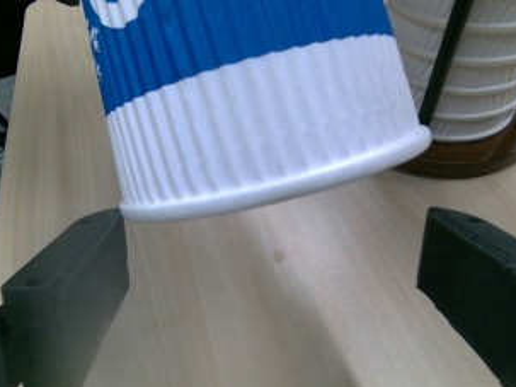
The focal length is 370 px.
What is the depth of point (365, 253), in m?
0.176
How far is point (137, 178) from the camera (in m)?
0.073
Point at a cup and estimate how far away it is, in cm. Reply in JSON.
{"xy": [246, 103], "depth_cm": 6.0}
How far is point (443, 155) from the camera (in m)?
0.189
